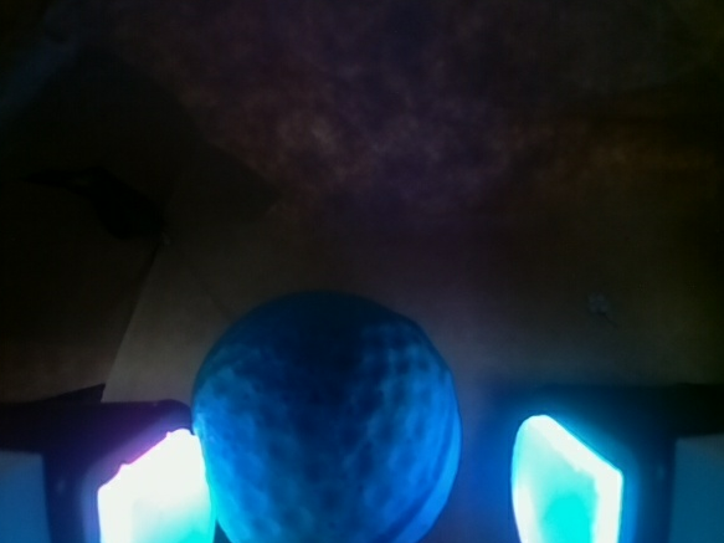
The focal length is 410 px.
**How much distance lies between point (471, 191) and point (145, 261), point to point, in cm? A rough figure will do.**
About 8 cm, straight-line.

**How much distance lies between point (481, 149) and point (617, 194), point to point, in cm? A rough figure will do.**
About 3 cm, straight-line.

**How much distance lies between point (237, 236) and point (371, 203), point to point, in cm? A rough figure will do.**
About 3 cm, straight-line.

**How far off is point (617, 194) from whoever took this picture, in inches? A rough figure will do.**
3 in or so.

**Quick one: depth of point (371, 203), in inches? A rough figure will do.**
Its depth is about 3 in.

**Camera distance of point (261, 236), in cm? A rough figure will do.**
9 cm or so.

